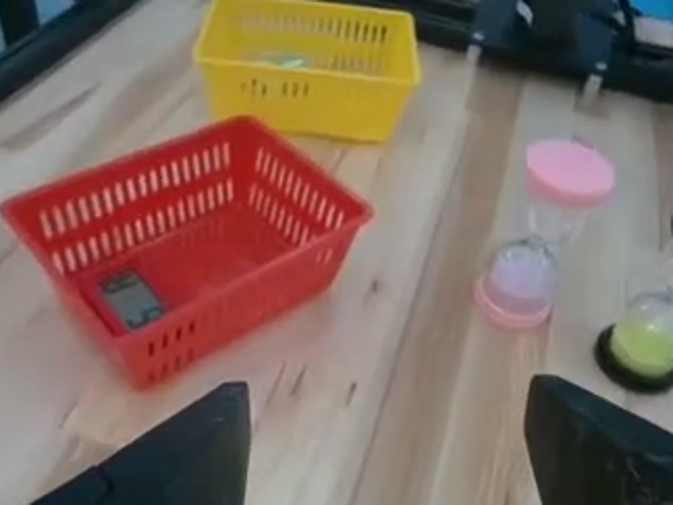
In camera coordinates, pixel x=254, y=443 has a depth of 307 millimeters.
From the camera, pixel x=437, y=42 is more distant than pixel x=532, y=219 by 284 millimeters.
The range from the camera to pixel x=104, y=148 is 463 millimeters.
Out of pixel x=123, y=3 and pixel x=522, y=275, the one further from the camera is pixel x=123, y=3.
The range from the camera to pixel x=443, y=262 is 413 millimeters.
